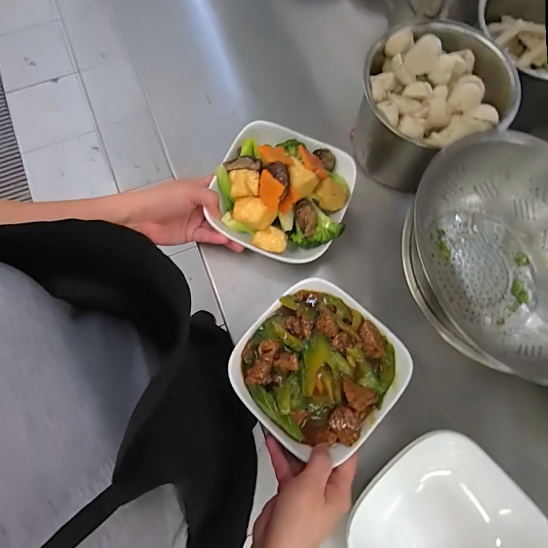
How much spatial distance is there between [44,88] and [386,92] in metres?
1.62

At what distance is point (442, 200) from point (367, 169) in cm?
10.6

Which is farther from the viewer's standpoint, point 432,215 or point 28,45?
point 28,45

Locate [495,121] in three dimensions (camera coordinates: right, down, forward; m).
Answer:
(0.223, -0.154, 0.386)

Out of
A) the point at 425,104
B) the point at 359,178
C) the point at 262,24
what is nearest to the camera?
the point at 425,104

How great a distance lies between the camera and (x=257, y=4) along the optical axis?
1.35 meters

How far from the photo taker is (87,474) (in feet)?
0.57

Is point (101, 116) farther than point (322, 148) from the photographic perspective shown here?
Yes

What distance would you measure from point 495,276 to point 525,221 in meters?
0.07

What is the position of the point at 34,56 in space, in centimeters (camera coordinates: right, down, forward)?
(-98.0, -89.0, 157.0)

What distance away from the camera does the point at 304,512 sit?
1.020 feet

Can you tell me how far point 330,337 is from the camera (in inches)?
15.09

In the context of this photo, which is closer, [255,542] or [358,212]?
[255,542]

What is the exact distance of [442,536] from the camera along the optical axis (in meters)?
0.33

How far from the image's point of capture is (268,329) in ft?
1.30

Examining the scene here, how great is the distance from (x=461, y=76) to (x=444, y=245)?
0.617 feet

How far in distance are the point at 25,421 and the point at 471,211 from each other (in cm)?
43.4

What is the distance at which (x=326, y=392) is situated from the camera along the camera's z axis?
0.37 metres

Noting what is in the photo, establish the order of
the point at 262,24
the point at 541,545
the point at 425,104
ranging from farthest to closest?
the point at 262,24, the point at 425,104, the point at 541,545

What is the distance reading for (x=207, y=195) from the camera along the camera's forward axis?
0.41 meters

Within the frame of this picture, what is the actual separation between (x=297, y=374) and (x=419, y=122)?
0.935ft

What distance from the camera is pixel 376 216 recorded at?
1.660 feet

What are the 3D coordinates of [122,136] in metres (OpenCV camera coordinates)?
(-0.639, -0.579, 1.613)
